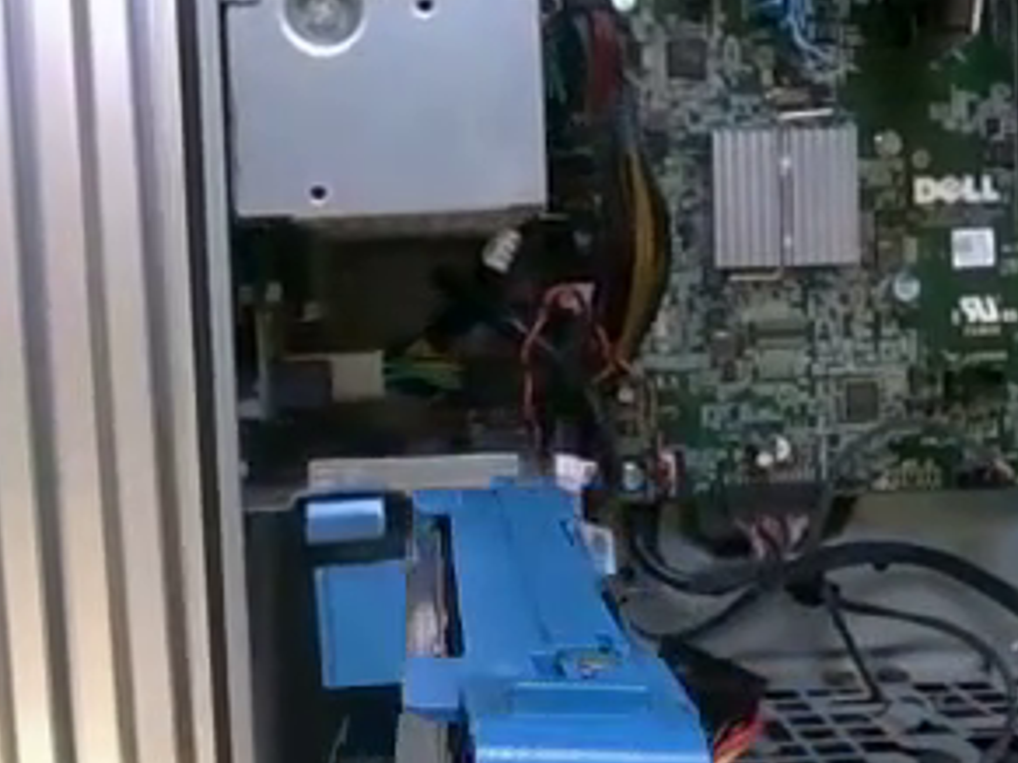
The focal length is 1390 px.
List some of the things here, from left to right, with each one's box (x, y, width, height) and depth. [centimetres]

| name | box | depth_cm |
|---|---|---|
| corrugated metal panel | [710, 119, 154, 154] | 42.0 |
| black cable | [808, 420, 168, 126] | 43.3 |

